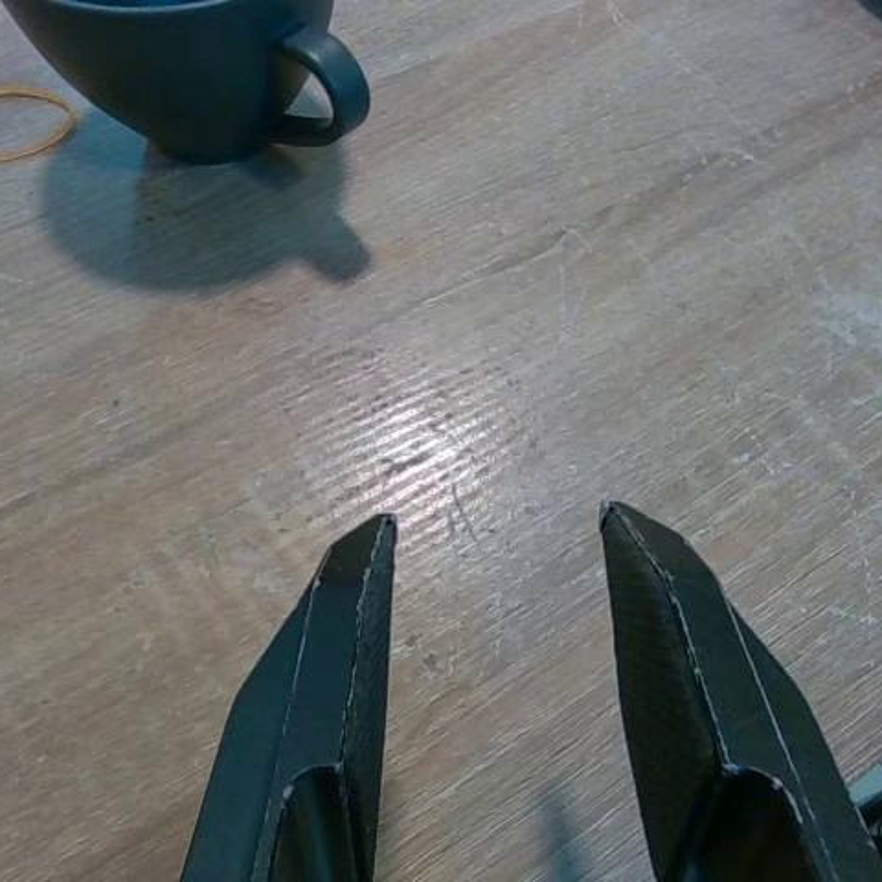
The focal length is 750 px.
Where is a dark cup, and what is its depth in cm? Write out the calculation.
Position in the image: (190, 65)
Endpoints: (67, 81), (366, 81)
Span in pixels = 366 - 67 = 299 px
True span ≈ 8.3 cm
Distance = focal length × true span / span in pixels = 750 × 8.3 / 299 = 20.8 cm
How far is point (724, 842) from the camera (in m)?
0.07
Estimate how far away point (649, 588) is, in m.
0.09
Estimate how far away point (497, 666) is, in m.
0.16
